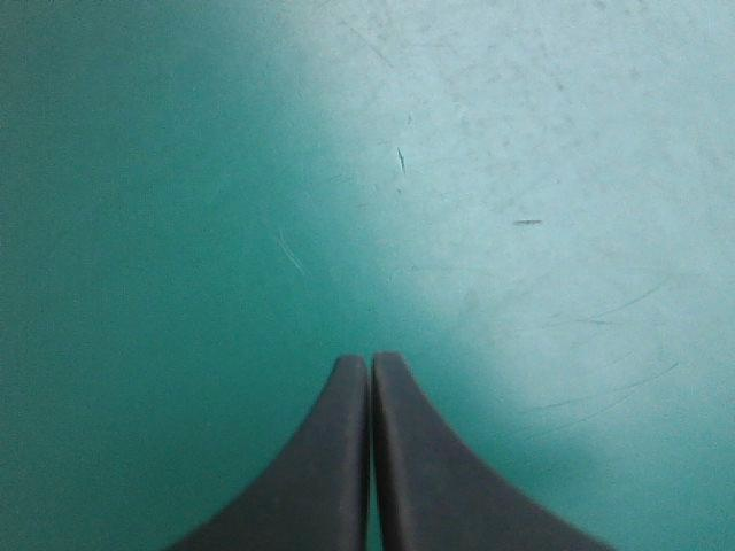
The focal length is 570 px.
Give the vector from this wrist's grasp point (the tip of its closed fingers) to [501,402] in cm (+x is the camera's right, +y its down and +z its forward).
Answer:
(4.2, 1.8, 6.1)

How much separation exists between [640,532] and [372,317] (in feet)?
0.34

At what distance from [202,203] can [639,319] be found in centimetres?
15.1

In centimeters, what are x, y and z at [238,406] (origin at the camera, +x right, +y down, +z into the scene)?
(-4.2, 5.4, 19.1)

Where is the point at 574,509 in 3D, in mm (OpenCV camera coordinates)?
(64, 80, 174)

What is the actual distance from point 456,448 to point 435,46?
0.16 meters

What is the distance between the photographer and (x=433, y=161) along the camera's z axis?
19.5 centimetres

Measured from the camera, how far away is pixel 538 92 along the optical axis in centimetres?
19.4

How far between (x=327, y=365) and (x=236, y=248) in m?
0.05

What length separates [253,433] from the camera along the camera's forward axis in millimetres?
189

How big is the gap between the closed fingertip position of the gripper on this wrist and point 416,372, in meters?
0.07

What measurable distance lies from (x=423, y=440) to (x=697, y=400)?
0.13 meters

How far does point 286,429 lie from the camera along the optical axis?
7.41 inches

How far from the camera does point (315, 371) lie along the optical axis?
0.19 metres

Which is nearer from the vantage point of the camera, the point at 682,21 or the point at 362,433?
the point at 362,433

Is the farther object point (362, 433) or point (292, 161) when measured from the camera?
point (292, 161)

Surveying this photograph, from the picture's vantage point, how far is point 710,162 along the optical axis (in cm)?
18.3

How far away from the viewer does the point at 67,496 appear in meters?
0.20

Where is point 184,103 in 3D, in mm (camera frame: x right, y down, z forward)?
(-66, -53, 212)

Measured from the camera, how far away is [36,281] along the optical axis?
208mm

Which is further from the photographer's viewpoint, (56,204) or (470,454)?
(56,204)

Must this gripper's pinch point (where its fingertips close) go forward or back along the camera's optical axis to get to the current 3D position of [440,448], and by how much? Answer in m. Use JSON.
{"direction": "back", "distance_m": 0.040}

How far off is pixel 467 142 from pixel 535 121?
23 mm

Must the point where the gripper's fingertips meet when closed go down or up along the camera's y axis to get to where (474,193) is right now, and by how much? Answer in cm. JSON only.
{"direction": "up", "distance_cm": 5.0}

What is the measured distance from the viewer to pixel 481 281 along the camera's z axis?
0.19 meters
